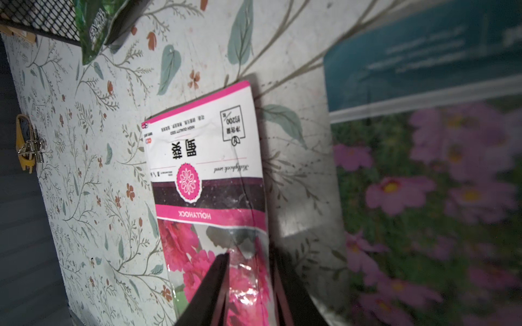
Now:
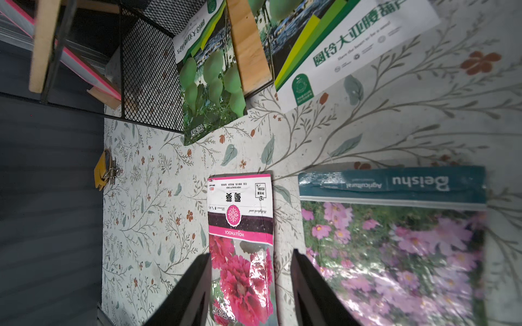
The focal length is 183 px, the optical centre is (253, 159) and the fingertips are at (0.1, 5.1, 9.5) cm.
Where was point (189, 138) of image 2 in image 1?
[90, 50]
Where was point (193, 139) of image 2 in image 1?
[95, 49]
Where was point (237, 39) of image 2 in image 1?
out of view
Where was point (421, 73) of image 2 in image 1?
out of view
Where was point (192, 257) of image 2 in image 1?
[145, 253]
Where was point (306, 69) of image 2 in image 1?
out of view
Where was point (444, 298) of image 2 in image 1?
out of view
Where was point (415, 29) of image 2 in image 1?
out of view
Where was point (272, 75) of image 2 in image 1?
out of view
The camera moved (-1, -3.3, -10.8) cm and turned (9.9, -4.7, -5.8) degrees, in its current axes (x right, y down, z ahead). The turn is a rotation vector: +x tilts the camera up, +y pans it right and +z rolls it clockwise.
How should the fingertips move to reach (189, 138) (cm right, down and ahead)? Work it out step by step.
Same point in image 1: (90, 50)
Lens distortion: small
Corrected for the turn = (90, 50) rotated by (-9.9, 4.7, 5.8) degrees = (135, 82)
Disparity in y = 82 - 138 = -56 px
Pixels from centre = 82 - 159 = -77 px
Depth = (focal length * move down - pixels from centre * move ahead) / disparity = (183 * (-3.3) - (-77) * (-10.8)) / (-56) = (-603.9 - 831.6) / (-56) = -1435.5 / (-56) = 25.6 cm
Right of the camera ≈ -8.9 cm
Down from the camera ≈ -2.8 cm
From the fingertips = (right, down, depth) - fingertips = (-8.9, -2.8, 25.6) - (0.1, 5.1, 9.5) = (-9.0, -7.9, 16.1) cm
Is that point where the fingertips would close? no
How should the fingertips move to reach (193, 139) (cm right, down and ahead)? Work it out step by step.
Same point in image 1: (95, 49)
Lens distortion: small
Corrected for the turn = (95, 49) rotated by (-9.9, 4.7, 5.8) degrees = (140, 81)
Disparity in y = 81 - 139 = -58 px
Pixels from centre = 81 - 159 = -78 px
Depth = (focal length * move down - pixels from centre * move ahead) / disparity = (183 * (-3.3) - (-78) * (-10.8)) / (-58) = (-603.9 - 842.4) / (-58) = -1446.3 / (-58) = 24.9 cm
Right of the camera = (x - centre x) * depth / focal length = (193 - 253) * 24.9 / 183 = -8.2 cm
Down from the camera = (y - centre y) * depth / focal length = (139 - 159) * 24.9 / 183 = -2.7 cm
From the fingertips = (right, down, depth) - fingertips = (-8.2, -2.7, 24.9) - (0.1, 5.1, 9.5) = (-8.3, -7.8, 15.4) cm
Is that point where the fingertips would close? no
